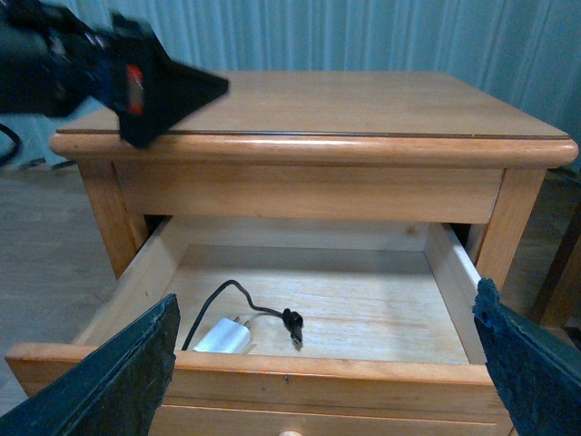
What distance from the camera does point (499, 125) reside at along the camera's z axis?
1.145 feet

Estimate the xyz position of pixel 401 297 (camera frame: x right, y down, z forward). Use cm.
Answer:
(13.2, 8.9, 42.9)

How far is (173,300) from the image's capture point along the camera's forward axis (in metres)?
0.10

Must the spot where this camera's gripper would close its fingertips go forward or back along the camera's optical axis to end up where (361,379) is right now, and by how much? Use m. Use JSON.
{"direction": "forward", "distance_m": 0.121}

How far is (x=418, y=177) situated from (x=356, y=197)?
0.201 ft

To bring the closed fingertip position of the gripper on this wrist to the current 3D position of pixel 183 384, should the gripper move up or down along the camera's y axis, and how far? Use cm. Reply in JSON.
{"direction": "down", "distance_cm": 8.5}

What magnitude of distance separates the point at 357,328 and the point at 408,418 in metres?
0.15

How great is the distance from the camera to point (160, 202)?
0.38m

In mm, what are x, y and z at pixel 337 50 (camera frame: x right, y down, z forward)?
(160, -593, 1241)

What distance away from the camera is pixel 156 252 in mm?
411

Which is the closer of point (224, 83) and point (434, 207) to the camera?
point (224, 83)

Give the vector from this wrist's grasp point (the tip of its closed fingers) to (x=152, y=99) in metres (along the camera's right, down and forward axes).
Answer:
(-0.100, -0.104, 0.138)

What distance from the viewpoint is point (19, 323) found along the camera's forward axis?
32.60 inches

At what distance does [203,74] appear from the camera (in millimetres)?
259

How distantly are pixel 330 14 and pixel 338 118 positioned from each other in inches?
39.39

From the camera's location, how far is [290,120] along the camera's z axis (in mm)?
367

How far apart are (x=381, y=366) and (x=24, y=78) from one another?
0.909 feet

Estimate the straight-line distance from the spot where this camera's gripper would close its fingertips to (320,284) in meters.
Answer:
0.36

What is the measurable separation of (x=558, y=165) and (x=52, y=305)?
40.46 inches

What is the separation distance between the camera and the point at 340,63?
1263 millimetres

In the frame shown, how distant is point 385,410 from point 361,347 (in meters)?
0.14

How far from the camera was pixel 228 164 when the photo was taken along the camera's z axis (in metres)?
0.34

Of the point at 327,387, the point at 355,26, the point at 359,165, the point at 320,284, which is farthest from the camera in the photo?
the point at 355,26

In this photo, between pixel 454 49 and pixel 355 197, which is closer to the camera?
pixel 355 197

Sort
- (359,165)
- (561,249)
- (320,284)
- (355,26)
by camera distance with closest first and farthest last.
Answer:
(359,165)
(320,284)
(561,249)
(355,26)

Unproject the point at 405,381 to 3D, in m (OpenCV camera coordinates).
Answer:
(0.070, 0.097, 0.219)
